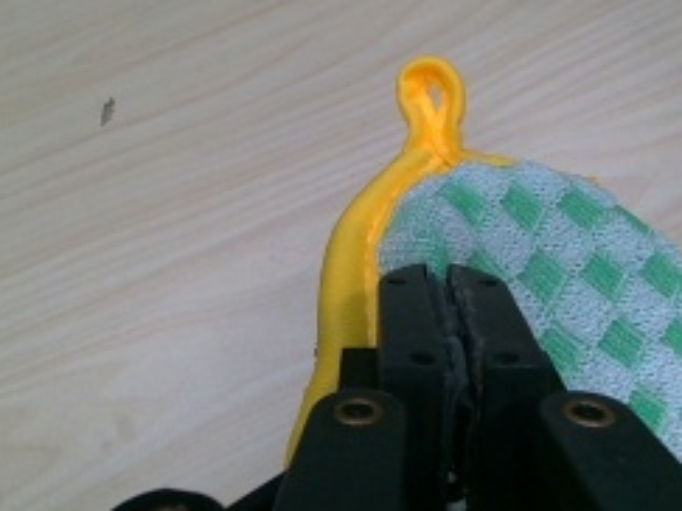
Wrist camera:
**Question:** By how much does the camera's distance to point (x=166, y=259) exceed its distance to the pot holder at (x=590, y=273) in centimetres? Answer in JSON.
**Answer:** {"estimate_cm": 10.7}

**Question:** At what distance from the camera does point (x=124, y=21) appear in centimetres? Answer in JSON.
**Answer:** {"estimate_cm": 32.0}

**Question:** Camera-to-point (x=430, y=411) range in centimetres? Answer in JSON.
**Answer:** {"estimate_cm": 8.0}

